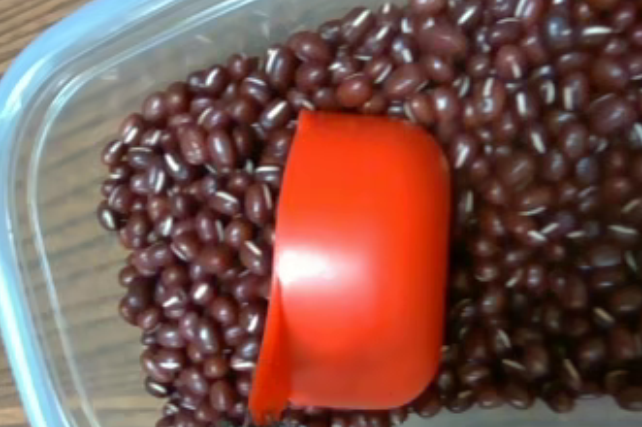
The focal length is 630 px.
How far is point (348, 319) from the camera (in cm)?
11.1
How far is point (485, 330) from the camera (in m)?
0.138
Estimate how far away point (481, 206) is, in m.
0.132
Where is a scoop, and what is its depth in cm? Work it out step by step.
Pixel: (363, 214)
Opposite edges: (340, 406), (381, 119)
Span in the image = √((381 − 340)² + (406 − 119)²) = 290 px
True span ≈ 5.6 cm
Depth = focal length × true span / span in the image = 630 × 5.6 / 290 = 12.2 cm
